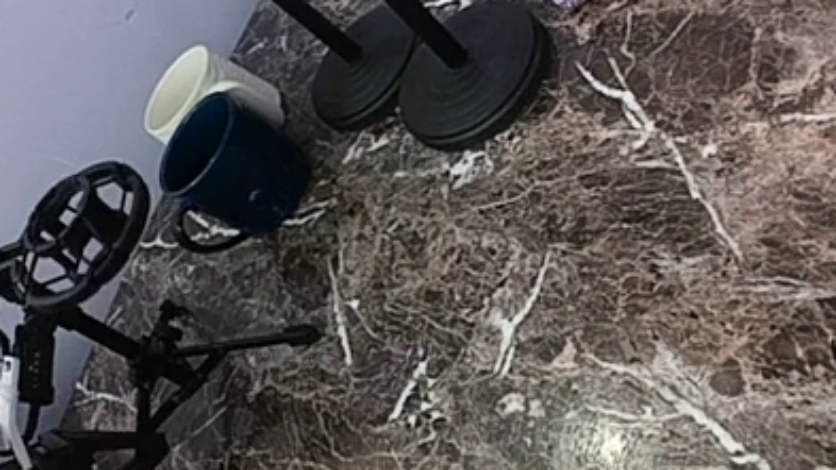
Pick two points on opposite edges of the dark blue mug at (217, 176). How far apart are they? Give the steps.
Physical size ≈ 11.2 cm
Edges: (173, 137), (275, 228)
Size in the image = √((275 − 173)² + (228 − 137)²) = 137 px
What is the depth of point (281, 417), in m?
0.464
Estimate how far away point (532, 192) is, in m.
0.402
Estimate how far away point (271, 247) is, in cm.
56.0
